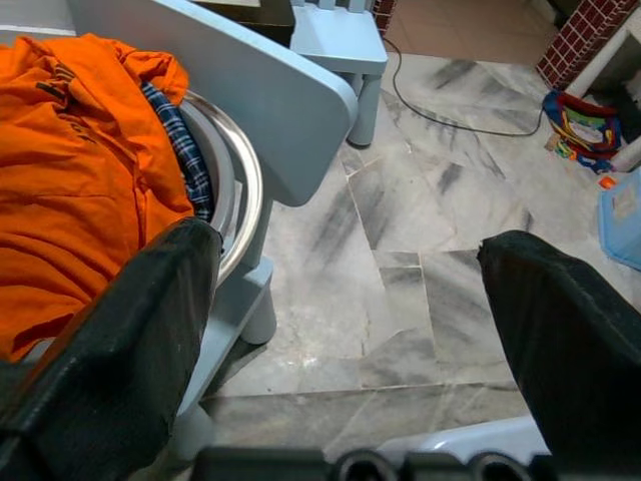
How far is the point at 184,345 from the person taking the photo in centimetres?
8.0

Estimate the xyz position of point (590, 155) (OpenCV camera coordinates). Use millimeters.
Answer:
(1016, -293, 1513)

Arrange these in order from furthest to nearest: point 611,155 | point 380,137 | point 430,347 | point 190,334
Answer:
point 611,155 → point 380,137 → point 430,347 → point 190,334

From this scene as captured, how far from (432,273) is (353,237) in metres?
0.23

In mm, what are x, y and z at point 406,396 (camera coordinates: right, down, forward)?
(194, 363, 906)

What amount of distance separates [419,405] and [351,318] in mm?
244

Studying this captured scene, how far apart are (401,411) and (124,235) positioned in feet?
2.42

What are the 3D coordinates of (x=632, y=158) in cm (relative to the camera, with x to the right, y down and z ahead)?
(113.6, -27.2, 146.6)

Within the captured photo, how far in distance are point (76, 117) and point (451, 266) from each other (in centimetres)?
96.7

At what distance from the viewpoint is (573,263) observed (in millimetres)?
75

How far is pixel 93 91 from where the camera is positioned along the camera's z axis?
0.39m

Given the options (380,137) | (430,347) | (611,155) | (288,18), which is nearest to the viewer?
(288,18)

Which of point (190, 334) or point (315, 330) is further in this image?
point (315, 330)

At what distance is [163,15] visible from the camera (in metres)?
0.45

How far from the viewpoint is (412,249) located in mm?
1130

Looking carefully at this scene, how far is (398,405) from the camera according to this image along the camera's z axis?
89.2 centimetres

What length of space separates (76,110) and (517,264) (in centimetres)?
43.8

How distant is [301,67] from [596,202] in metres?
1.37

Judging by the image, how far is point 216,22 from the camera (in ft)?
1.44

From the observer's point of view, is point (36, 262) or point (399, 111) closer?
point (36, 262)

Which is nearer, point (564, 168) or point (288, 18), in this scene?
point (288, 18)

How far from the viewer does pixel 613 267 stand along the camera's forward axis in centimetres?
124.1

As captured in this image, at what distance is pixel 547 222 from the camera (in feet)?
4.23
